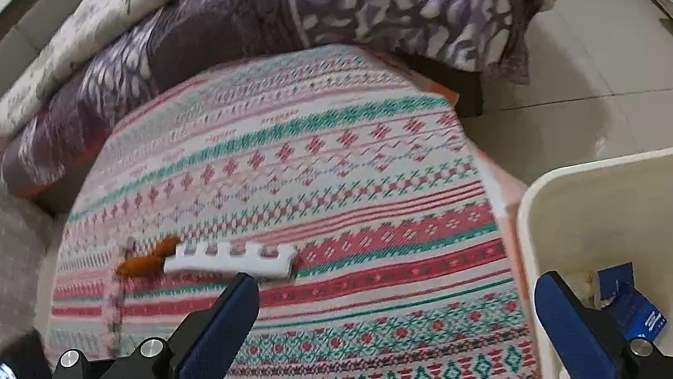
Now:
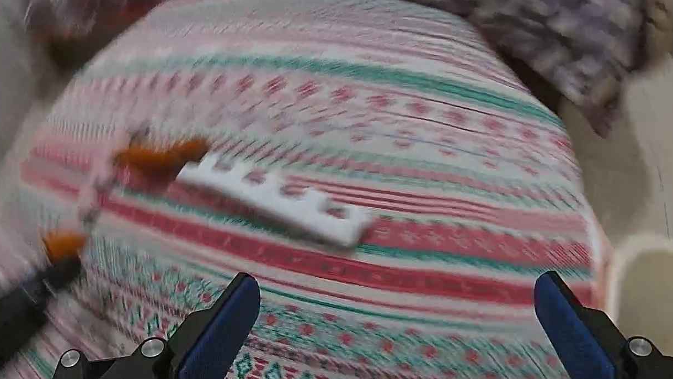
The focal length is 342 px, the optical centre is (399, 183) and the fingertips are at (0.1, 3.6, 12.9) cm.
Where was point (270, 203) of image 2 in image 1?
[228, 265]
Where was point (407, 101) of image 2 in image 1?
[305, 144]
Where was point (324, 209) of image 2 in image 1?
[264, 254]
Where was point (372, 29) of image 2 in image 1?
[270, 91]
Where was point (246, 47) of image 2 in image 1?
[180, 150]
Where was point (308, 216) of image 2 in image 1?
[255, 265]
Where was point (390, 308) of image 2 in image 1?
[329, 313]
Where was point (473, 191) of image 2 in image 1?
[369, 197]
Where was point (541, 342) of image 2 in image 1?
[459, 302]
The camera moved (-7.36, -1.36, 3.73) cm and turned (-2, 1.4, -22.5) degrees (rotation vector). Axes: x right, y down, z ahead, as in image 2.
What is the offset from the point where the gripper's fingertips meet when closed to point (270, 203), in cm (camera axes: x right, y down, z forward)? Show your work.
Same point in image 1: (228, 265)
Lens distortion: too large to triangulate
Depth ≈ 19.0 cm
Right of the camera ≈ -7.6 cm
Down from the camera ≈ 1.2 cm
From the fingertips = (right, down, depth) - fingertips = (-7.6, 1.2, 19.0) - (0.1, 3.6, 12.9) = (-7.7, -2.4, 6.1) cm
Between the fingers? no
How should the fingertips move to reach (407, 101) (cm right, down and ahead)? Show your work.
Same point in image 1: (305, 144)
Lens distortion: small
Corrected for the turn = (305, 144) rotated by (2, -1.4, 22.5) degrees = (320, 97)
Parallax in x = 320 - 407 = -87 px
Pixels from centre = 320 - 399 = -79 px
Depth = (focal length × move right - pixels from centre × move ahead) / parallax = (342 × (-7.36) - (-79) × 3.73) / (-87) = (-2517.12 - (-294.67)) / (-87) = -2222.45 / (-87) = 25.5 cm
Right of the camera = (x - centre x) × depth / focal length = (407 - 399) × 25.5 / 342 = 0.6 cm
Down from the camera = (y - centre y) × depth / focal length = (101 - 183) × 25.5 / 342 = -6.1 cm
From the fingertips = (right, down, depth) - fingertips = (0.6, -6.1, 25.5) - (0.1, 3.6, 12.9) = (0.5, -9.7, 12.6) cm
Between the fingers? no
